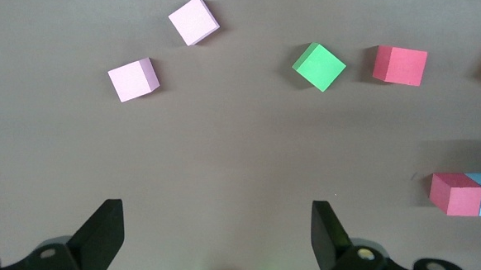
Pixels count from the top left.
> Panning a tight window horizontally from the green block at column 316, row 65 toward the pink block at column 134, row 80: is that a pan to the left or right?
Left
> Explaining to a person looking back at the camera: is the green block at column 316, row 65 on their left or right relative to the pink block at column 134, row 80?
Left
